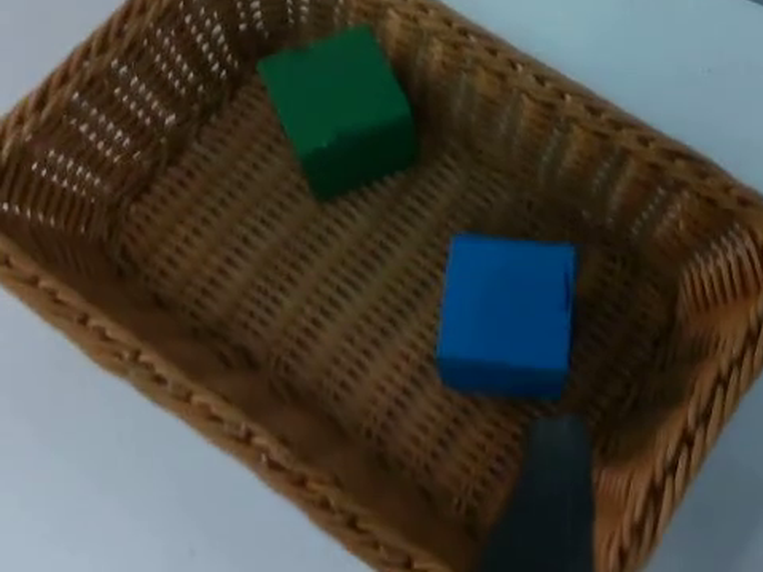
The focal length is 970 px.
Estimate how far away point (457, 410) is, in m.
0.398
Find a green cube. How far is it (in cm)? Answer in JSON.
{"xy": [341, 105], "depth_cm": 39.4}
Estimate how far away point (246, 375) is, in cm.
38.7
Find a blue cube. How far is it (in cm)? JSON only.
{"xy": [507, 300], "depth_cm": 36.4}
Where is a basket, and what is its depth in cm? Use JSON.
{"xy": [164, 233], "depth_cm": 42.4}
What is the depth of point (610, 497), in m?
0.356
